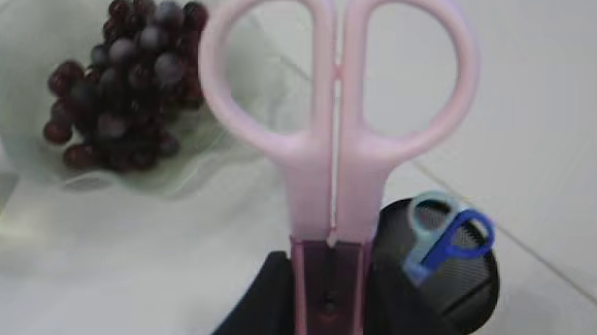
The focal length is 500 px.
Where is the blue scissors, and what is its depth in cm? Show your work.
Location: (434, 246)
Endpoints: (423, 194), (452, 257)
Size in pixels = sqrt((452 - 423)^2 + (257 - 194)^2) = 69 px
Real size: about 4.1 cm
Distance = focal length * real size / size in pixels = 500 * 4.1 / 69 = 29.7 cm
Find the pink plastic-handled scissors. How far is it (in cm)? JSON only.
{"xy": [331, 235], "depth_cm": 10.9}
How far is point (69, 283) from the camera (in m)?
0.335
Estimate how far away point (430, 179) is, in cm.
45.3
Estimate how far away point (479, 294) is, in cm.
30.4
